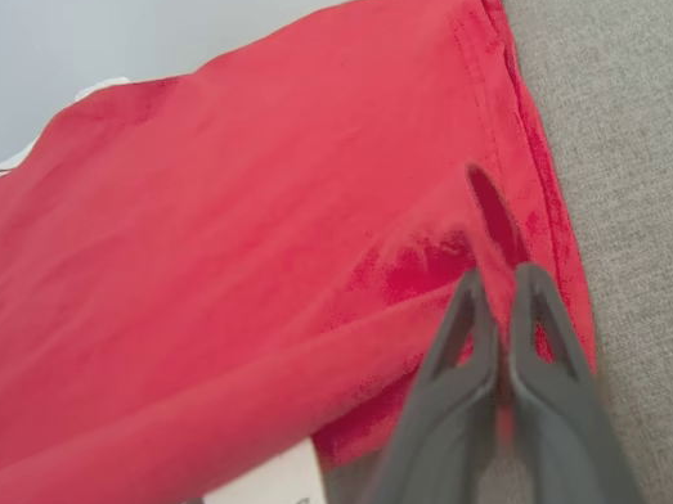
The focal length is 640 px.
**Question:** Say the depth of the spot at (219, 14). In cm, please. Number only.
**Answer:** 62.9

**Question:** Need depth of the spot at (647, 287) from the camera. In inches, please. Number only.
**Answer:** 5.7

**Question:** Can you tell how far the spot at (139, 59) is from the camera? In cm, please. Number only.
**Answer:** 66.9

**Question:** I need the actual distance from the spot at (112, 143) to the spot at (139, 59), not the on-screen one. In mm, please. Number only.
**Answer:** 306

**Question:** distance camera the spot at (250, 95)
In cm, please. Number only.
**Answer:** 34.0

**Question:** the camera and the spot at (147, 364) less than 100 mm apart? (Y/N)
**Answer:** N

